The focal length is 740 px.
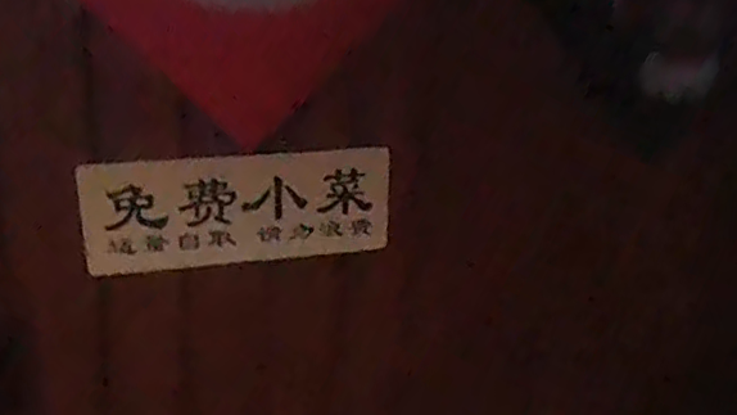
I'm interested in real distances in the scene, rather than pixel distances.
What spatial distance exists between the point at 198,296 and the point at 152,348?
68 millimetres

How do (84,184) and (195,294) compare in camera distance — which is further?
(195,294)

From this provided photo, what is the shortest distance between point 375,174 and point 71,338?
284 millimetres

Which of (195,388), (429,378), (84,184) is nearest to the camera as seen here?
(84,184)

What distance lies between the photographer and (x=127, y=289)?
59.0 centimetres

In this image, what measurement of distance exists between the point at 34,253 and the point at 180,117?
159 mm

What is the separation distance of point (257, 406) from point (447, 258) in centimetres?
23.8

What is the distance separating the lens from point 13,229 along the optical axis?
0.558 metres

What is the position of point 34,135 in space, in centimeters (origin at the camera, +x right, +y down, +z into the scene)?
(-24.1, -5.2, 53.3)

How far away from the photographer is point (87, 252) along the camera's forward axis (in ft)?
1.836

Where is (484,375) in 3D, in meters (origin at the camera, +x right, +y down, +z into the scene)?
(0.126, 0.183, 0.803)

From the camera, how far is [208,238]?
58.0cm

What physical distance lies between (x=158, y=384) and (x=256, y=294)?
0.394 feet

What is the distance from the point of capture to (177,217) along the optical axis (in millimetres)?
565

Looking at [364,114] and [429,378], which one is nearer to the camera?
[364,114]

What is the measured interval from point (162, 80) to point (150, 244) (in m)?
0.129

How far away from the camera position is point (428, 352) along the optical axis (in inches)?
31.27

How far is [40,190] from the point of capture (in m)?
0.549

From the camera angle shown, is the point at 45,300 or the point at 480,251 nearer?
the point at 45,300

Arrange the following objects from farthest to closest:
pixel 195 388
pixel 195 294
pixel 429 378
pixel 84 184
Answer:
pixel 429 378, pixel 195 388, pixel 195 294, pixel 84 184

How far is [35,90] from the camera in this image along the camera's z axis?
522 mm

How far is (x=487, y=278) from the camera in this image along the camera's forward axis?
713 mm

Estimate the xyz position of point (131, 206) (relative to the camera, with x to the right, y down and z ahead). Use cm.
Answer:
(-17.7, -0.1, 55.2)
